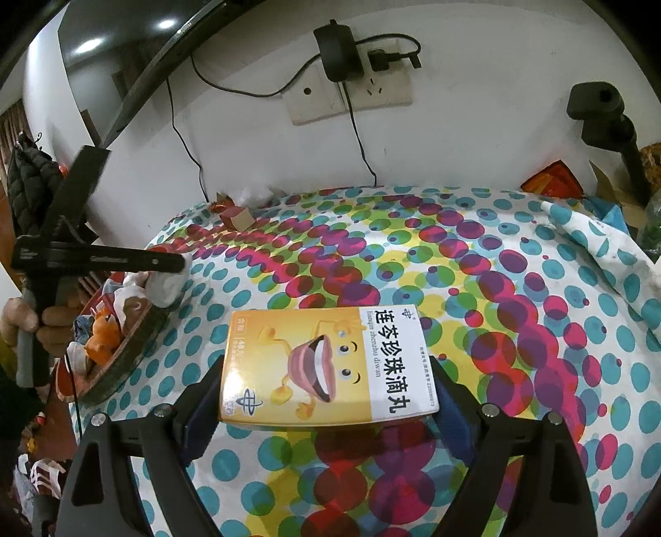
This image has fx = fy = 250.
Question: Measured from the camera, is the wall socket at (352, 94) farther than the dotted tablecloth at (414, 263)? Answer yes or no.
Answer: yes

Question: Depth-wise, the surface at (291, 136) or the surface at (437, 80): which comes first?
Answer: the surface at (437, 80)

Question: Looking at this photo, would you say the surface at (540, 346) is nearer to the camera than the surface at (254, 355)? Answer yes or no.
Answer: no

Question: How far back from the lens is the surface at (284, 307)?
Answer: 22.4 cm

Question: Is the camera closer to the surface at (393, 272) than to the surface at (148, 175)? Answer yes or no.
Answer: yes

